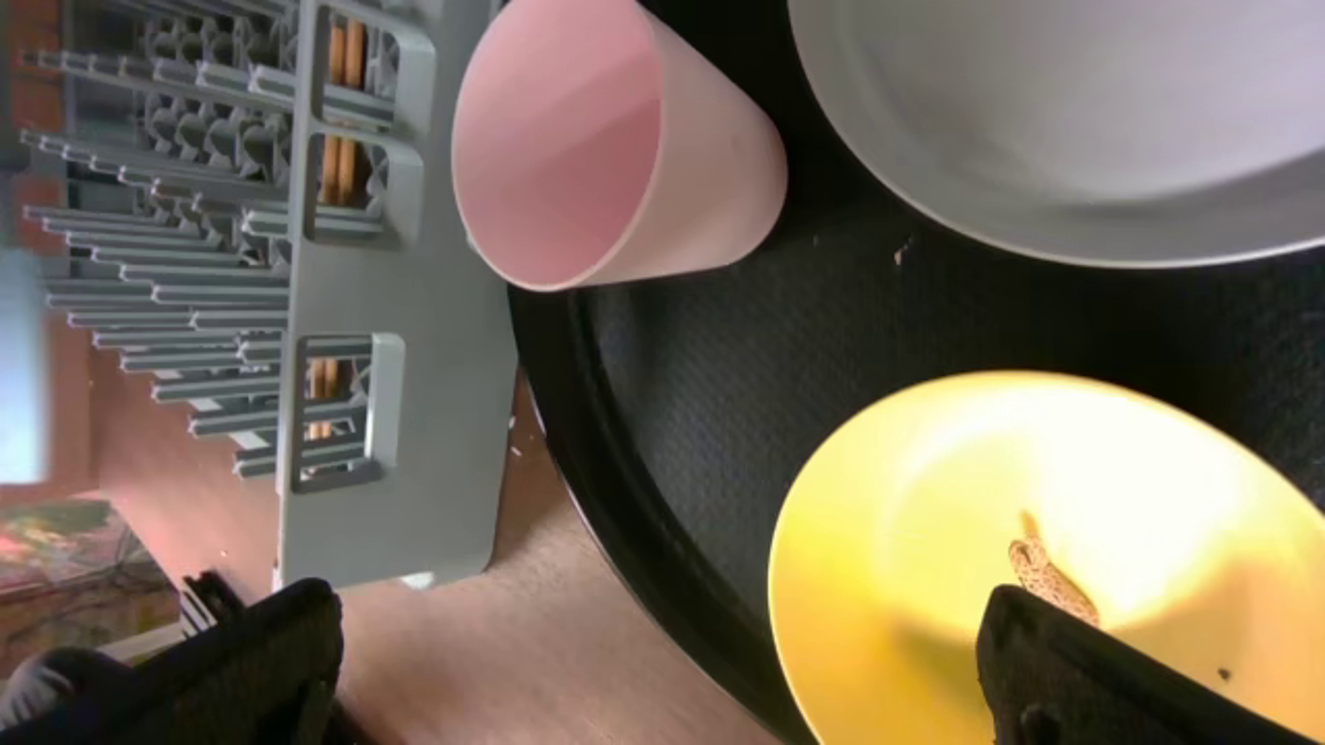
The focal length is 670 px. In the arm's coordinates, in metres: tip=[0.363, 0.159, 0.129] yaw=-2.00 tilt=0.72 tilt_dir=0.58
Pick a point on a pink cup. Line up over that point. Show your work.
Pink cup: at (617, 158)
Spot straight below the gripper: (897, 478)
Gap right in the image ≈ -0.085 m
Gap up in the image ≈ 0.094 m
Image right, in the arm's axes = (cos(yaw), sin(yaw)) = (cos(-2.00), sin(-2.00)) = (-0.416, -0.909)
Image up, in the arm's axes = (-sin(yaw), cos(yaw)) = (0.909, -0.416)
Move = gap right × image right + gap up × image up = -0.085 × (-0.416, -0.909) + 0.094 × (0.909, -0.416) = (0.121, 0.038) m
New position = tip + move = (0.363, 0.159) + (0.121, 0.038) = (0.484, 0.197) m
Length of the move = √(0.121² + 0.038²) = 0.127 m
Already lined up (within 0.02 m)? 0.127 ≥ 0.02, so no
